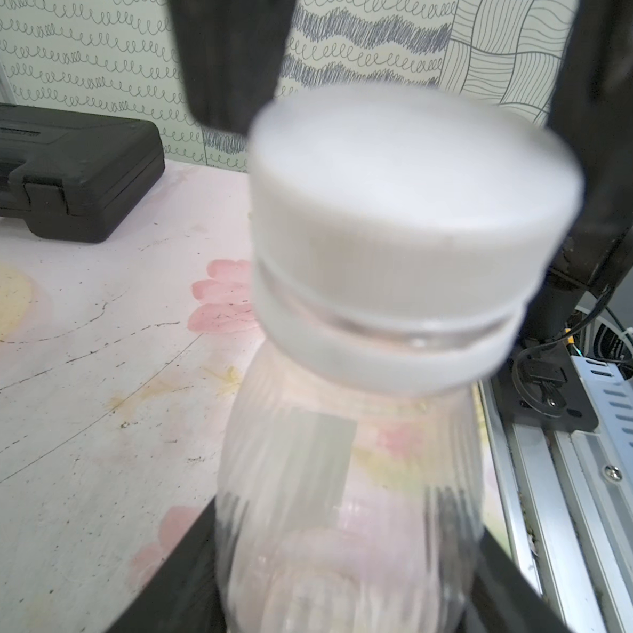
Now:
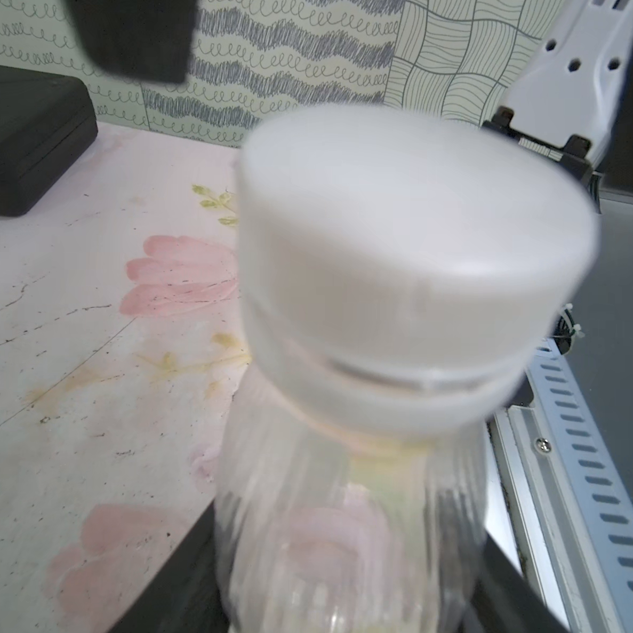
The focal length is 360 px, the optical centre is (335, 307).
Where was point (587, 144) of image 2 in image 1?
moved
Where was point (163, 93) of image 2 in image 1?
[221, 131]
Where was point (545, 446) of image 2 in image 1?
[615, 474]
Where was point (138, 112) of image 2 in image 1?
[197, 150]
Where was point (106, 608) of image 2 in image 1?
hidden
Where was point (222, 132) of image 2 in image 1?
hidden
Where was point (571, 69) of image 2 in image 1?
moved
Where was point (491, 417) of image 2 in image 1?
[553, 442]
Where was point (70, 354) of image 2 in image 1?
[145, 366]
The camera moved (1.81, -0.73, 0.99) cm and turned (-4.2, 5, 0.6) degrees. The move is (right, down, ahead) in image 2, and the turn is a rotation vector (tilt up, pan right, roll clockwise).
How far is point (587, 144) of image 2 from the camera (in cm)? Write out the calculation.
In image 1: it moved, so can't triangulate
Estimated depth ≈ 19.6 cm
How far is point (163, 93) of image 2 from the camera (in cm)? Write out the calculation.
In image 1: (221, 131)
Lens distortion: small, but non-square pixels can throw off triangulation
Estimated depth ≈ 53.5 cm
